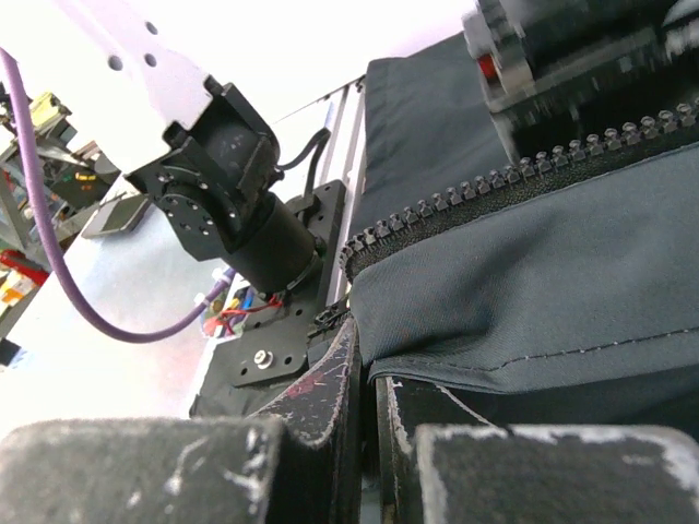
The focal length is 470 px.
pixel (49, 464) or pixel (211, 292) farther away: Pixel (211, 292).
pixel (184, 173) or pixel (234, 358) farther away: Pixel (234, 358).
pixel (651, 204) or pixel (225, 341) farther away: Pixel (225, 341).
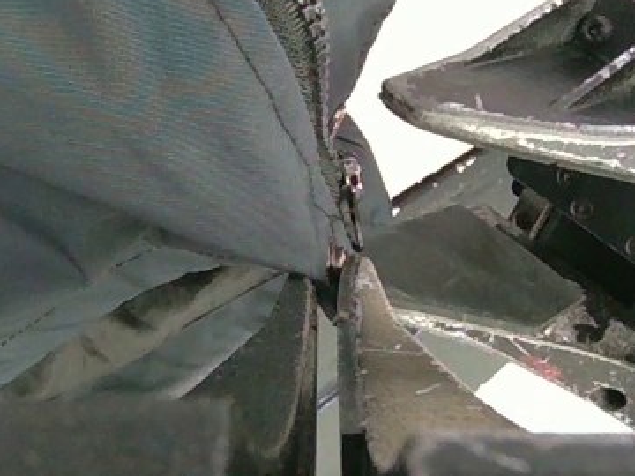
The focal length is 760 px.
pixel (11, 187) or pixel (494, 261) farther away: Pixel (11, 187).
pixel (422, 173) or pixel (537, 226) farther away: Pixel (422, 173).
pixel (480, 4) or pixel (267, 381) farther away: Pixel (480, 4).
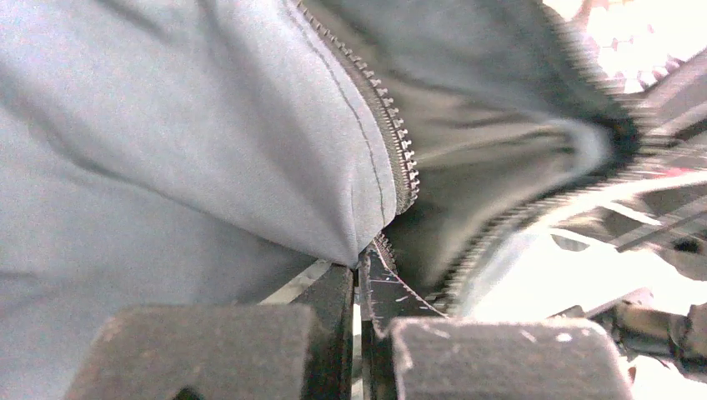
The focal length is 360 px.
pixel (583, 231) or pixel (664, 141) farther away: Pixel (583, 231).
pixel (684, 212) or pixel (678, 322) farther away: Pixel (678, 322).
